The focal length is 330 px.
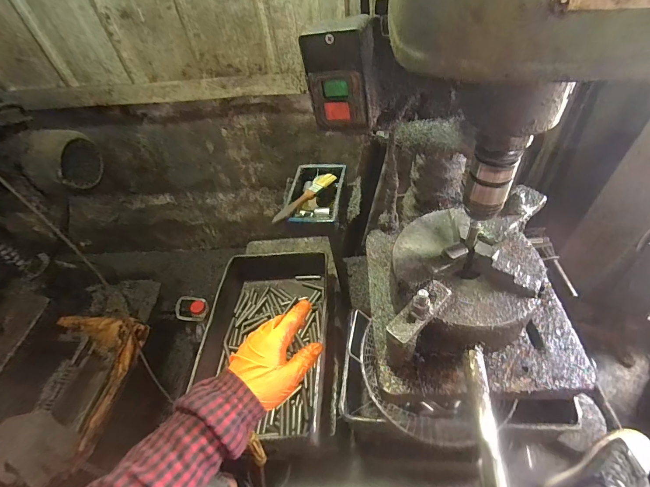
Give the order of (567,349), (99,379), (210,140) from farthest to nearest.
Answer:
(210,140) → (99,379) → (567,349)

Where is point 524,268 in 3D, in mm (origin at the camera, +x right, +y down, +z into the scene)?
(264, 32, 424)

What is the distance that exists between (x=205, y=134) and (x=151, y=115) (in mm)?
240

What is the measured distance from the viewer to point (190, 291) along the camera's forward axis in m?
1.909

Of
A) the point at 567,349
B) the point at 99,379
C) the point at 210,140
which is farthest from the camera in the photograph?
the point at 210,140

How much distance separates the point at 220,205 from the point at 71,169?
780 mm

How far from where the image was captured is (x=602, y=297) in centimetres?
138.3

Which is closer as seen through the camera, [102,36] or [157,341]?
[102,36]

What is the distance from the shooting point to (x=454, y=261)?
411 mm

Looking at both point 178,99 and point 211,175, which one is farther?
point 211,175

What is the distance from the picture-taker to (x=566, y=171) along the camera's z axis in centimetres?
118.2

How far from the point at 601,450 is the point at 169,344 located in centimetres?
153.3

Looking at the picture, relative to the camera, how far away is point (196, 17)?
3.328 feet

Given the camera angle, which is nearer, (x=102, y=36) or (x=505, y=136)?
(x=505, y=136)

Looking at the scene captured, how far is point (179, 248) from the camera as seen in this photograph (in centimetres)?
193.8

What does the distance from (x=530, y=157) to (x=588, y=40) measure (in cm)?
125.2

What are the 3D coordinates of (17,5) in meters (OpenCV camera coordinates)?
(-0.931, -0.727, 1.025)

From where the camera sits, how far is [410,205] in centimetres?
63.5

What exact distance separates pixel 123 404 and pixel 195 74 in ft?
3.530

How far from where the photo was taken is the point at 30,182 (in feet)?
3.099

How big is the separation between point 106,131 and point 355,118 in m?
1.436

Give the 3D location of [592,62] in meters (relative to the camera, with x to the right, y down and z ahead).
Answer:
(0.138, -0.093, 0.159)

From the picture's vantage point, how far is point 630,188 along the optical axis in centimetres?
83.2
